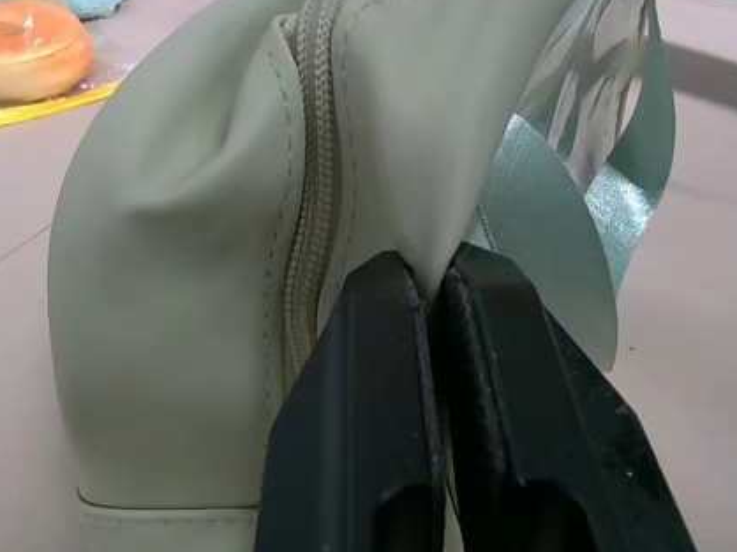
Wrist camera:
Give the depth of the zipper @ (x=311, y=145) relative to the camera. I need it in millimeters.

102

Say how far pixel (x=290, y=281) is from pixel (x=450, y=41). I need it in millimeters.

44

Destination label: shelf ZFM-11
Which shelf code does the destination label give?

The destination label gives shelf code ZFM-11.

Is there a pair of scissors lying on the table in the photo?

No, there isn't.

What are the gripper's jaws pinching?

The grey-green material of a bag

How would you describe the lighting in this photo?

Fairly soft and somewhat dim

How far is it from pixel (x=729, y=73) over to the zipper @ (x=311, y=145) (millimeters)?

423

